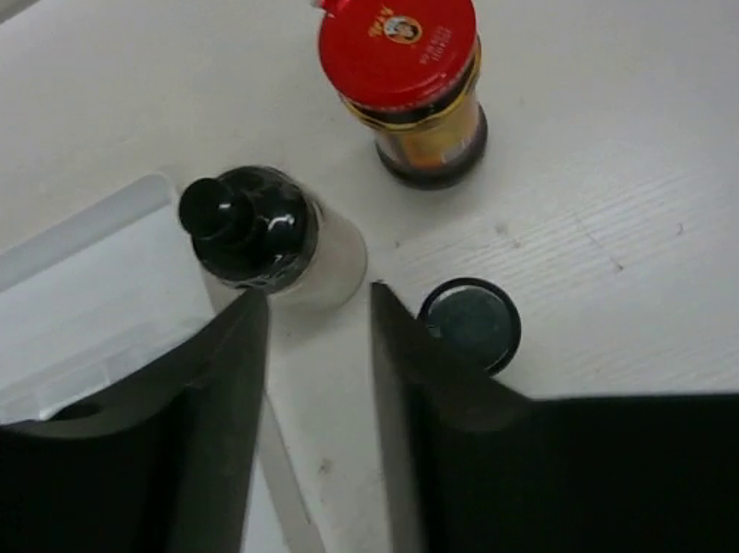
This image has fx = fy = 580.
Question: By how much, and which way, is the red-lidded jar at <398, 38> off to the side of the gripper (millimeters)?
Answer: Right by 31 millimeters

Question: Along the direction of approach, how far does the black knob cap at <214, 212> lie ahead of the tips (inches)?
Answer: Approx. 2.9 inches

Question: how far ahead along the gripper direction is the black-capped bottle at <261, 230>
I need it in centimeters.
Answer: Approx. 7.6 centimeters

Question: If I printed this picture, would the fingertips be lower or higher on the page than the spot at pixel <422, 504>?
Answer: Higher

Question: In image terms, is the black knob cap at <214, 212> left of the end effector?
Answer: Yes

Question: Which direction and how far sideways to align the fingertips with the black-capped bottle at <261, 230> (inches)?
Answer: Left by 1.0 inches

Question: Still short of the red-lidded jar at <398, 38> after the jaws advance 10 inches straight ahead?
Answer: No

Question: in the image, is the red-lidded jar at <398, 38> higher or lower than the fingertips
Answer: Higher

